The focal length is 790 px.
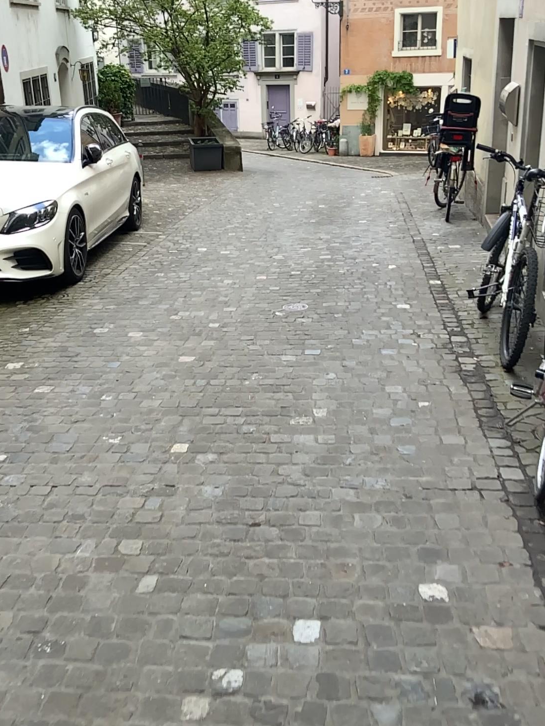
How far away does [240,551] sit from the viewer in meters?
2.70

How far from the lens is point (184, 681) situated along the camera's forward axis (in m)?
2.13

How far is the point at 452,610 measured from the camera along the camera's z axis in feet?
7.86

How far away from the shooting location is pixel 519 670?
215 cm

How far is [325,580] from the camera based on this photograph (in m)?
2.54

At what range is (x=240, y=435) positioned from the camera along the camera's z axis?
11.8 feet

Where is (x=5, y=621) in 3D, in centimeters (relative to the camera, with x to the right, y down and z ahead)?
(-79, 77, 237)

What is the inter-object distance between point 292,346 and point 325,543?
2.08m

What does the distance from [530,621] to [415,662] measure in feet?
1.29

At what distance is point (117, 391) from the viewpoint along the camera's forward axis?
163 inches

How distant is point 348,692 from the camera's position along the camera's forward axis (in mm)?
2084

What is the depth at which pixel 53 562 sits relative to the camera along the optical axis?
267 cm

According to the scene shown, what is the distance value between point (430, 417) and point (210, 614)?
5.54ft

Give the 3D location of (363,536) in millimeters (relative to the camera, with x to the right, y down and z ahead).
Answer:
(311, 595, 2780)

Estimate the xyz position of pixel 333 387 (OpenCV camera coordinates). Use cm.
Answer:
(31, 12, 409)
